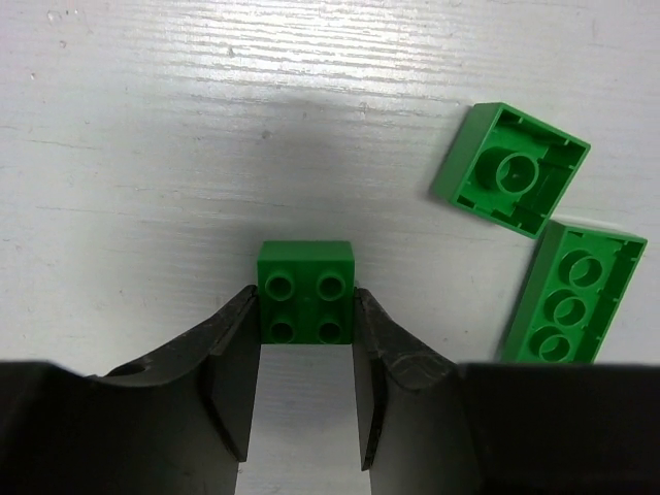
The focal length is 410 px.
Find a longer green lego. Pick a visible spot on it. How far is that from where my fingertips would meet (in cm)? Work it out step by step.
Where the fingertips would meet: pixel (307, 297), depth: about 14.9 cm
Longer green lego: pixel (583, 268), depth: about 14.8 cm
Ahead = object depth - fingertip depth = 14.8 - 14.9 = -0.1 cm
Right of the fingertips: about 10.2 cm
Down from the fingertips: about -1.0 cm
Total distance = sqrt(ahead^2 + right^2 + down^2) = sqrt((-0.1)^2 + 10.2^2 + (-1.0)^2) = 10.2 cm
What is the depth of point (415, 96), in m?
0.132
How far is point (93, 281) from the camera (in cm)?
14.8
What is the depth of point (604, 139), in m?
0.139
